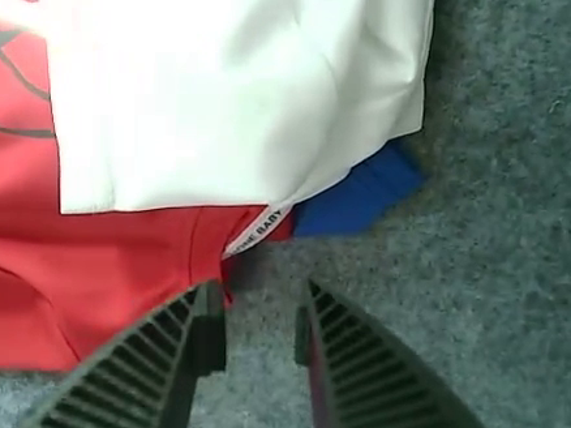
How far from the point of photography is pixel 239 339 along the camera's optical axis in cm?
25.0

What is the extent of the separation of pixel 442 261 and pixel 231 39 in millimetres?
125

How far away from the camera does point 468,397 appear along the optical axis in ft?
0.775

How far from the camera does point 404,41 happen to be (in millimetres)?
189

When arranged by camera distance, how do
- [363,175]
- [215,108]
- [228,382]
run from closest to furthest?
1. [215,108]
2. [363,175]
3. [228,382]

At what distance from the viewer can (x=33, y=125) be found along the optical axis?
0.196 metres

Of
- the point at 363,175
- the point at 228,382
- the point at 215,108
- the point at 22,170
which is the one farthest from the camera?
the point at 228,382

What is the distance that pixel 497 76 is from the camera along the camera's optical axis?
23.3cm

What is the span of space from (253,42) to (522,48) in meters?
0.120

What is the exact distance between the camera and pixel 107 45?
0.594ft

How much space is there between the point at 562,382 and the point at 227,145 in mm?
160

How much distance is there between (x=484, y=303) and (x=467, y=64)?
9.4 centimetres

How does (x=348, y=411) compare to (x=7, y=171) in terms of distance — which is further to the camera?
(x=7, y=171)

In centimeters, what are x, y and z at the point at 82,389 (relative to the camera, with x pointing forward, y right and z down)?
(9.4, -3.2, 2.8)

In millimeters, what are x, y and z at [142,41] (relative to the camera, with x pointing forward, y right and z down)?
(175, -43, -52)

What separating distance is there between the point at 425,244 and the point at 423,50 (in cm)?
7.9

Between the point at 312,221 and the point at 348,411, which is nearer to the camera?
the point at 348,411

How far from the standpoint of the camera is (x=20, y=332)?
254 mm

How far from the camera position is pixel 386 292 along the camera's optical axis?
0.788 ft

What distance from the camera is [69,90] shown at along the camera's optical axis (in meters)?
0.188

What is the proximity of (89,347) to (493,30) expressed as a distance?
0.203 m

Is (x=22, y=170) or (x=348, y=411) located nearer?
(x=348, y=411)

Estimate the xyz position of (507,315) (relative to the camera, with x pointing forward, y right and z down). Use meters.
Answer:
(0.234, 0.086, 0.039)
